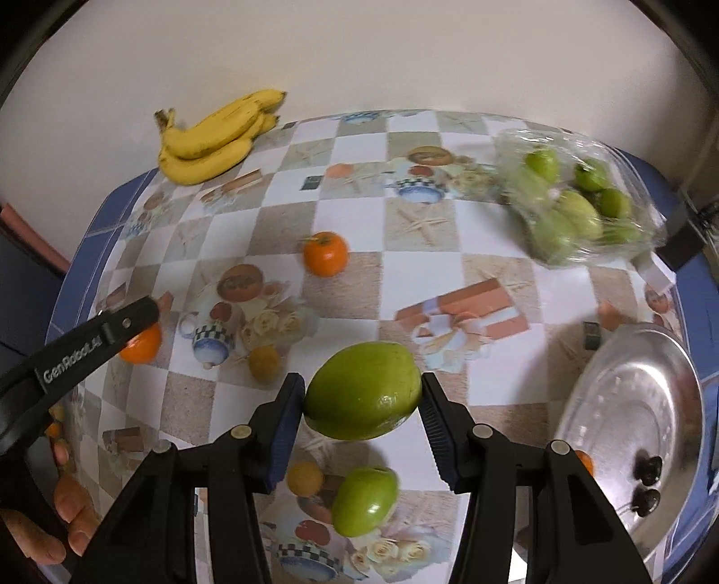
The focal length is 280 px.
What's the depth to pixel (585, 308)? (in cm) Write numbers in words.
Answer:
Eighteen centimetres.
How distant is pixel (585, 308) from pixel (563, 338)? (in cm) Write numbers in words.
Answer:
Four centimetres.
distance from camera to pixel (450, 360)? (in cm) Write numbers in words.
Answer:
Eighteen centimetres.
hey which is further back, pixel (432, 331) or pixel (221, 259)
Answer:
Pixel (221, 259).
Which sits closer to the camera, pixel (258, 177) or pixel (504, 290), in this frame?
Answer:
Pixel (504, 290).
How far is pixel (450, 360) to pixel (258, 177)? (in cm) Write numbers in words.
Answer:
Thirty centimetres.
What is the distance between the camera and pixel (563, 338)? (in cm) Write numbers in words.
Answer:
Seventeen centimetres.
